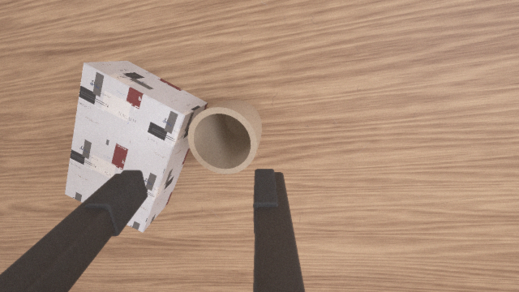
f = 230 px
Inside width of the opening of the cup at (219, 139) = 38 millimetres
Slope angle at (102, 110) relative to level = 0 degrees
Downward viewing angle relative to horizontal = 67 degrees
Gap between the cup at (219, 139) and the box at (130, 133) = 9 millimetres
